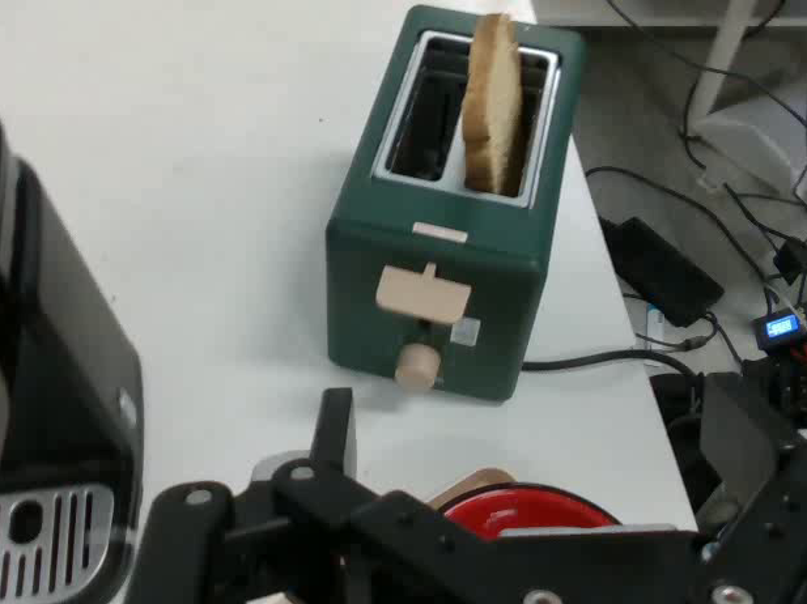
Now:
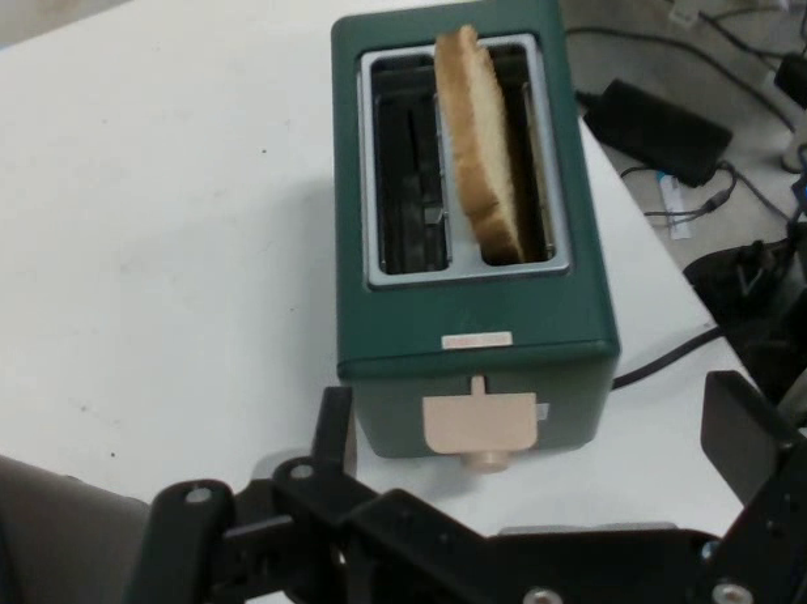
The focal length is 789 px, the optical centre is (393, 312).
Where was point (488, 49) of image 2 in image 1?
[521, 53]
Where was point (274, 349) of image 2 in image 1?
[274, 260]
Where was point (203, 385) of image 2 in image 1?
[206, 268]
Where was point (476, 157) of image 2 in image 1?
[483, 96]
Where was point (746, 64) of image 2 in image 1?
[753, 239]
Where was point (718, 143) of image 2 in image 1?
[709, 294]
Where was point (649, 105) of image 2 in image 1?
[658, 245]
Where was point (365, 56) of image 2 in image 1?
[426, 33]
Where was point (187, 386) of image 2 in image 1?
[193, 265]
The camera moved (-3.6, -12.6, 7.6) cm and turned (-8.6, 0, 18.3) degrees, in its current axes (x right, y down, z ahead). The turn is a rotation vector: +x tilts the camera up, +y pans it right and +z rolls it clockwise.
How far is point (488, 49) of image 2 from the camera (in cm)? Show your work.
Same point in image 1: (521, 53)
Lens distortion: small
Without the rotation = (521, 53) rotated by (8.6, 0, -18.3) degrees = (416, -114)
Parallax in y = -114 - 49 = -163 px
Pixels from centre = -114 - 312 = -426 px
Depth = (focal length * move down - pixels from centre * move ahead) / parallax = (789 * (-12.6) - (-426) * 7.6) / (-163) = (-9941.4 - (-3237.6)) / (-163) = -6703.8 / (-163) = 41.1 cm
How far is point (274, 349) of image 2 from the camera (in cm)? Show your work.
Same point in image 1: (274, 260)
Lens distortion: small
Without the rotation = (274, 260) rotated by (8.6, 0, -18.3) degrees = (242, 182)
Parallax in y = 182 - 349 = -167 px
Pixels from centre = 182 - 312 = -130 px
Depth = (focal length * move down - pixels from centre * move ahead) / parallax = (789 * (-12.6) - (-130) * 7.6) / (-167) = (-9941.4 - (-988)) / (-167) = -8953.4 / (-167) = 53.6 cm
